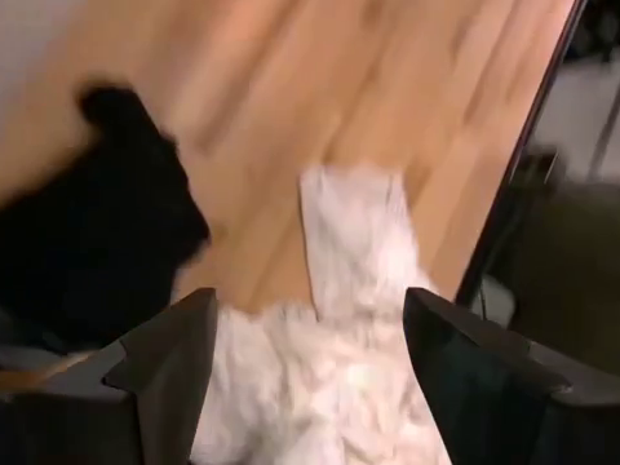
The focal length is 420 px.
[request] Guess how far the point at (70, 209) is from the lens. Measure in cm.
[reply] 29.3 cm.
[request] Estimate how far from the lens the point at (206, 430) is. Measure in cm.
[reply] 32.5 cm.
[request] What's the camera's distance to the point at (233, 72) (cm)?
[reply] 35.6 cm.
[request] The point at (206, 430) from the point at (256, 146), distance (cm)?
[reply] 24.1 cm.
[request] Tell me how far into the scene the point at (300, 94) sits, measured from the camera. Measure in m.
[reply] 0.391 m.
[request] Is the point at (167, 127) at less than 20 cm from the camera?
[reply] No.
